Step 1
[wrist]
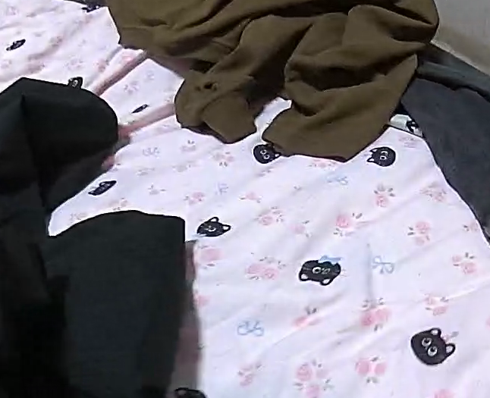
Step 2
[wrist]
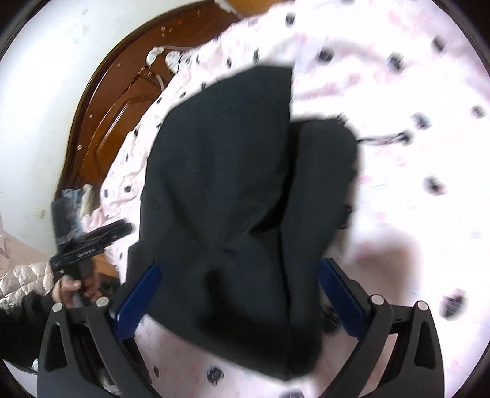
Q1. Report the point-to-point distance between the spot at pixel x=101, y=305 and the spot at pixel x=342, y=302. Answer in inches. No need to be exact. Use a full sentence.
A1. The Euclidean distance from the spot at pixel x=101, y=305 to the spot at pixel x=342, y=302 measures 5 inches.

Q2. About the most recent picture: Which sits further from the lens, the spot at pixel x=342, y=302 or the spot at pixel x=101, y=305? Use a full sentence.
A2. Checking the spot at pixel x=101, y=305 against the spot at pixel x=342, y=302, the farther from the camera turns out to be the spot at pixel x=342, y=302.

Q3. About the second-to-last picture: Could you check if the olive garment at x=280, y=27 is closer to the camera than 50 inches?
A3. Yep.

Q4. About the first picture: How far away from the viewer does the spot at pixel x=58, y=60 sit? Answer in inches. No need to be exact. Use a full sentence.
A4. Seen from the camera, the spot at pixel x=58, y=60 lies at a depth of 26 inches.

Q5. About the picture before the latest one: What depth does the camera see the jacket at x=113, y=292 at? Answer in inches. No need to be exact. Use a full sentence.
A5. The scene depth at the jacket at x=113, y=292 is 12 inches.

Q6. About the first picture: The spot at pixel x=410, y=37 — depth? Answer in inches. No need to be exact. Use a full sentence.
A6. The distance from the camera to the spot at pixel x=410, y=37 comes out to 20 inches.

